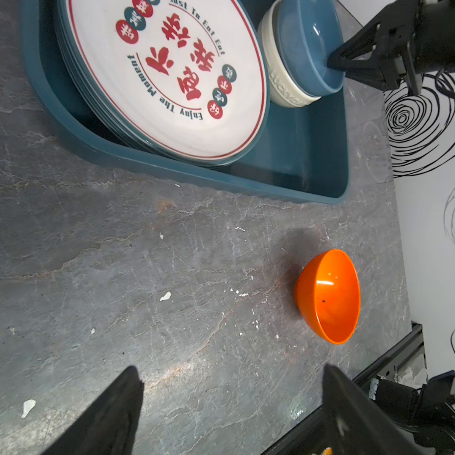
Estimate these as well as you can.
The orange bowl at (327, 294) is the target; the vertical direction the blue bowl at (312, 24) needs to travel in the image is down.
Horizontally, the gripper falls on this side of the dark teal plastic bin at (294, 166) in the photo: left
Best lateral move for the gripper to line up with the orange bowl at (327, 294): right.
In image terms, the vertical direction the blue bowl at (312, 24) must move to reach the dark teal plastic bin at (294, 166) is down.
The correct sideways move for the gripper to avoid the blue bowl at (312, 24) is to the left.
